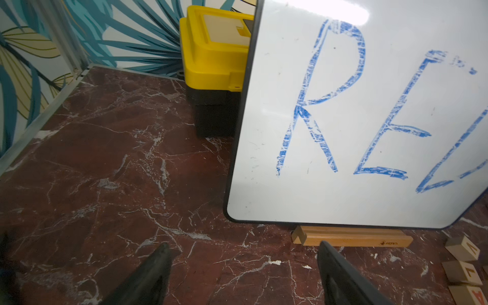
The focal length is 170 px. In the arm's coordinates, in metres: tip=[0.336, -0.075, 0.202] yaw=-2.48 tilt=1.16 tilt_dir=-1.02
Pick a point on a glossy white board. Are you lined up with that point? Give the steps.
Glossy white board: at (370, 118)
Spot straight below the gripper: (208, 278)
Error right in the image ≈ 0.145 m
Error up in the image ≈ 0.129 m
Image right, in the arm's axes = (cos(yaw), sin(yaw)) = (cos(-2.48), sin(-2.48)) = (-0.789, -0.614)
Image up, in the arm's axes = (-sin(yaw), cos(yaw)) = (0.614, -0.789)
Move = error right * image right + error up * image up = 0.145 * (-0.789, -0.614) + 0.129 * (0.614, -0.789) = (-0.035, -0.191) m
Goal = tip + move = (0.336, -0.075) + (-0.035, -0.191) = (0.301, -0.266) m
Length of the move = sqrt((-0.035)^2 + (-0.191)^2) = 0.194 m
Lined up (within 0.02 m)? 0.194 >= 0.02, so no
